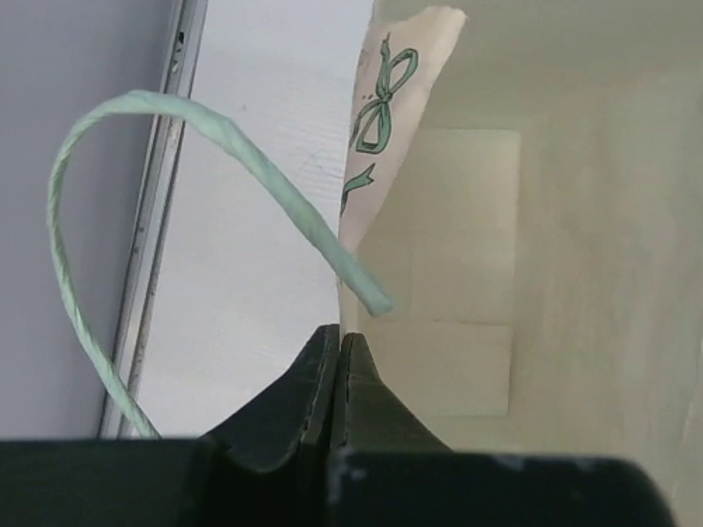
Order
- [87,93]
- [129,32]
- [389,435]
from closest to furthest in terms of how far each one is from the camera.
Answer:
[389,435] < [87,93] < [129,32]

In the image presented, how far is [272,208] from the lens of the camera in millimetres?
415

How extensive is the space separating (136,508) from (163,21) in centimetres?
48.0

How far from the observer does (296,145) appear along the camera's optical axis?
40.7 cm

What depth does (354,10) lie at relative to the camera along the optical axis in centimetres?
39.2

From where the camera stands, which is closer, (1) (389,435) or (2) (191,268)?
(1) (389,435)

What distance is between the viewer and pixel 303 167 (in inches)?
16.04

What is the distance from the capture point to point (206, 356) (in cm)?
43.6

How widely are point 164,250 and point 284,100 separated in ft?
0.491

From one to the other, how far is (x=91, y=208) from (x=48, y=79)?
10.4cm

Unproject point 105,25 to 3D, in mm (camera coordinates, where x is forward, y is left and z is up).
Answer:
(382, 168, 163)

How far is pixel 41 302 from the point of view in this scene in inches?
15.44

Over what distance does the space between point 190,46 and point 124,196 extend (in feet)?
0.429

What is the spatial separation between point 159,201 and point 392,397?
39.3 cm

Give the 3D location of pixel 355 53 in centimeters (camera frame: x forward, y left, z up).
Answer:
(39.3, -0.3, 14.8)

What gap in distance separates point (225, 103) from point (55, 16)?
0.119 m

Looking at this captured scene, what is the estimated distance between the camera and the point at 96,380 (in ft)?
1.598

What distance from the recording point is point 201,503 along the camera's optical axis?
0.036 m

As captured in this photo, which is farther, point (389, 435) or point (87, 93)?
point (87, 93)

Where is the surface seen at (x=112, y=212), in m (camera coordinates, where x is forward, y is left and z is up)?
(0.446, 0.191, 0.041)

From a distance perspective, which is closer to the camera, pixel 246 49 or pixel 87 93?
pixel 87 93

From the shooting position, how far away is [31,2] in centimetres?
31.8

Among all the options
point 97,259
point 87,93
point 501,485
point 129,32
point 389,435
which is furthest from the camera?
point 97,259
